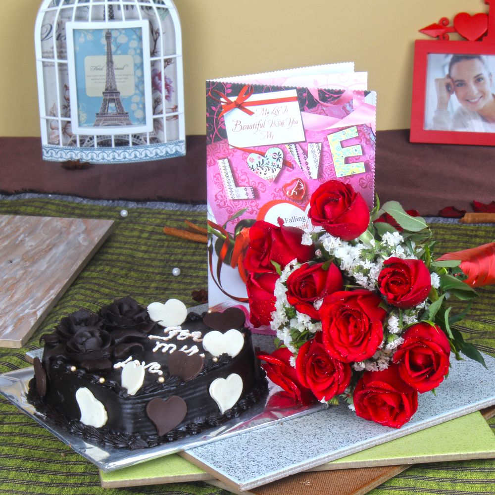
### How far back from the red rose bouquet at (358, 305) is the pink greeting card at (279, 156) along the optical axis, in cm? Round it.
16 centimetres

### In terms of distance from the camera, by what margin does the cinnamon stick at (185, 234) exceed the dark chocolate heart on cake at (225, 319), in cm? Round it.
28 centimetres

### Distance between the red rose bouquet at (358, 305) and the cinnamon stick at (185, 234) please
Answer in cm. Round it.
39 centimetres

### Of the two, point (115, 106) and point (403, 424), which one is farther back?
point (115, 106)

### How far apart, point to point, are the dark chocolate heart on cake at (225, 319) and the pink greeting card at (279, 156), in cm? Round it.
16 centimetres

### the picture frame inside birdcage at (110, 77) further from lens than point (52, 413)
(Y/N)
Y

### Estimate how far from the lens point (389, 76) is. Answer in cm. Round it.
134 centimetres

